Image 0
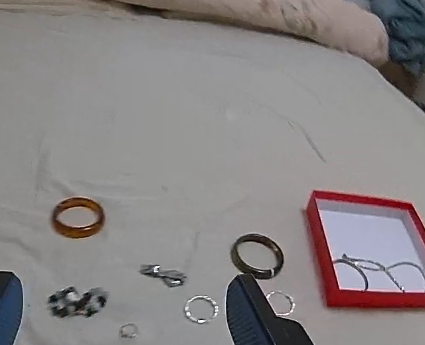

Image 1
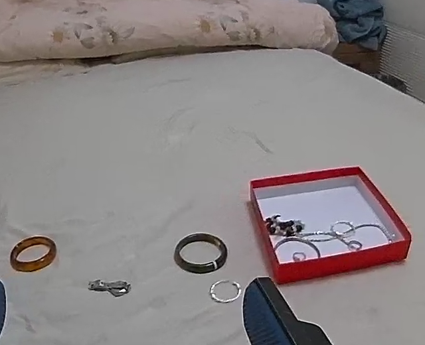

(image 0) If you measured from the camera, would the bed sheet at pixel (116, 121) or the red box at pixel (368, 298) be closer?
The red box
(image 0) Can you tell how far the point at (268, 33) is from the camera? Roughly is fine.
60 inches
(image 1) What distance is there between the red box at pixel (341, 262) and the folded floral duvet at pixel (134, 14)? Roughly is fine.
51 inches
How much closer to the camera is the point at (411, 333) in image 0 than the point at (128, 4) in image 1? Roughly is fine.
41 inches
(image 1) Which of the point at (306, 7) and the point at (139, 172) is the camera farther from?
The point at (306, 7)
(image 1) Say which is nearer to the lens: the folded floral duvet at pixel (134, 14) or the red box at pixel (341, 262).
The red box
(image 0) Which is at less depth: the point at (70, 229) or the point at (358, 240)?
The point at (70, 229)
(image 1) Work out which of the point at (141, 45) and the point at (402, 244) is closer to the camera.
The point at (402, 244)
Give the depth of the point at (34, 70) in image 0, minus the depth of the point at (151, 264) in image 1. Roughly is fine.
14 inches
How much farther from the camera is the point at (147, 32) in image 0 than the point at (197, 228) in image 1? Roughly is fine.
26 inches
